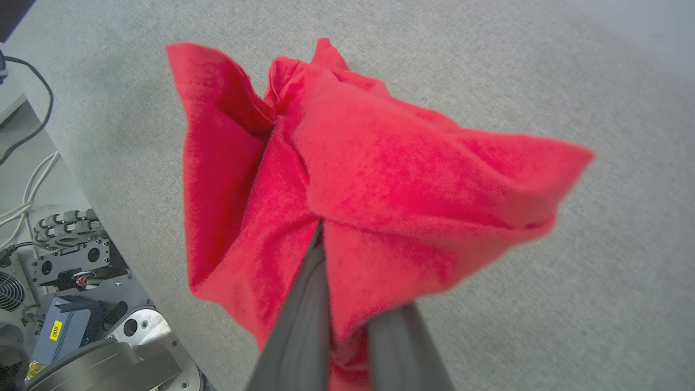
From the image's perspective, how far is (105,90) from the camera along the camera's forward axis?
0.911ft

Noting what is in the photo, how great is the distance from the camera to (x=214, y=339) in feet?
0.707

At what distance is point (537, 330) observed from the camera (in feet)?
0.583

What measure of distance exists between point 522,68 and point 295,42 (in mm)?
212

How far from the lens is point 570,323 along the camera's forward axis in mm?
177

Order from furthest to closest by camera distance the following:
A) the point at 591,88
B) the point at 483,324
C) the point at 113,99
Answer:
the point at 113,99, the point at 591,88, the point at 483,324

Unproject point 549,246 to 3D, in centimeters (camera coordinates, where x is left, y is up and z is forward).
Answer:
(-15.0, -4.0, 19.0)

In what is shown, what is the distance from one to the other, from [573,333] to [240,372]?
249 millimetres

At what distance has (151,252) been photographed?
241 mm

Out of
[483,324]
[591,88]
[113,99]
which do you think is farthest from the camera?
[113,99]

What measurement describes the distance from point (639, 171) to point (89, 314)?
73.5 cm

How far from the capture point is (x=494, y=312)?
0.183 m

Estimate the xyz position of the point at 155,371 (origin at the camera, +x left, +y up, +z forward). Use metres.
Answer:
(0.275, -0.261, 0.368)

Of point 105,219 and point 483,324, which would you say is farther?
point 105,219

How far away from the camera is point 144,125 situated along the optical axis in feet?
0.849

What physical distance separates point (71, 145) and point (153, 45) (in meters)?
0.142

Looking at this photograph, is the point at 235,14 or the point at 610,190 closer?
the point at 610,190

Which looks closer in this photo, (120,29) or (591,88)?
(591,88)

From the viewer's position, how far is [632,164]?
203 mm

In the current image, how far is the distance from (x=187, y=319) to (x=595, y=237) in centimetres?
33.2

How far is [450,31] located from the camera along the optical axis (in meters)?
0.250

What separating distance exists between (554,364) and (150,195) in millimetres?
354

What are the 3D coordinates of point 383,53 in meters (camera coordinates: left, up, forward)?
(-0.036, 0.129, 0.246)
